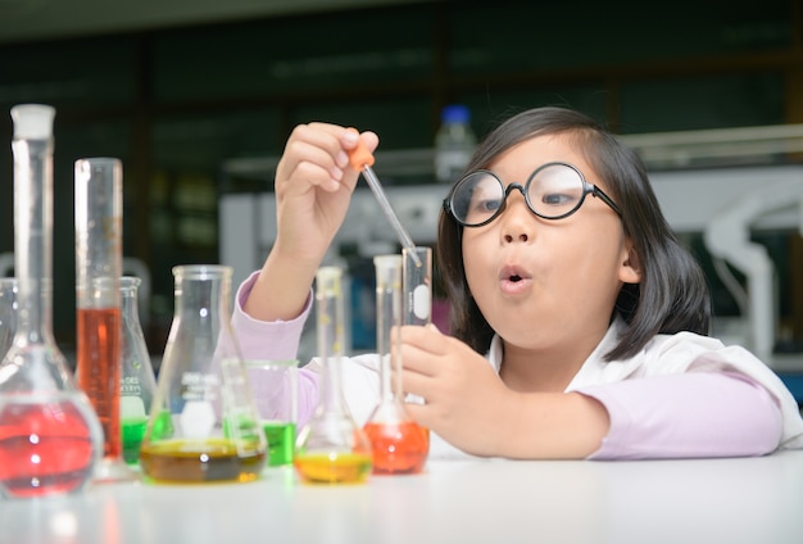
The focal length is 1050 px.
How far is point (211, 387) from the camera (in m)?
0.72
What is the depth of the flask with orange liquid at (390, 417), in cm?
76.1
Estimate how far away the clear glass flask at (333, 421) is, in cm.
71.9
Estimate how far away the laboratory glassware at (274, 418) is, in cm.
86.9
